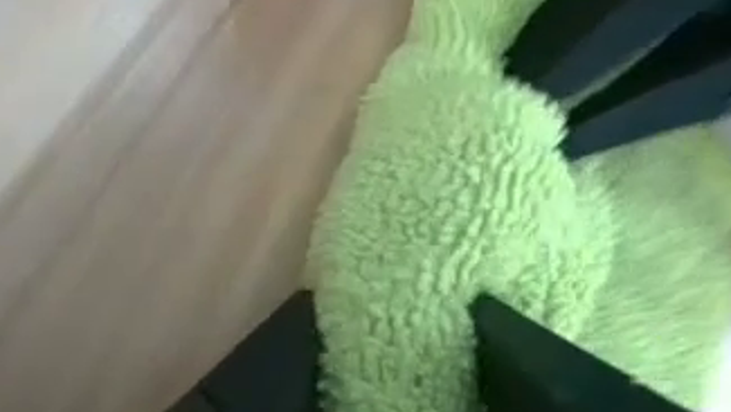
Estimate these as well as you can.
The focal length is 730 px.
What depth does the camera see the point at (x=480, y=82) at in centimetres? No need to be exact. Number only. 11
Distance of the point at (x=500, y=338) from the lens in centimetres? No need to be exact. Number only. 9
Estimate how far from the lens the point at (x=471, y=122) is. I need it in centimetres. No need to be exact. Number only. 11
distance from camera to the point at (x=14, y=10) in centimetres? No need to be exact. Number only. 10
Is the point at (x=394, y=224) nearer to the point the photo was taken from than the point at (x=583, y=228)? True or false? True.
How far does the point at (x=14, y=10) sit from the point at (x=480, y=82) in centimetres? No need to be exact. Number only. 7
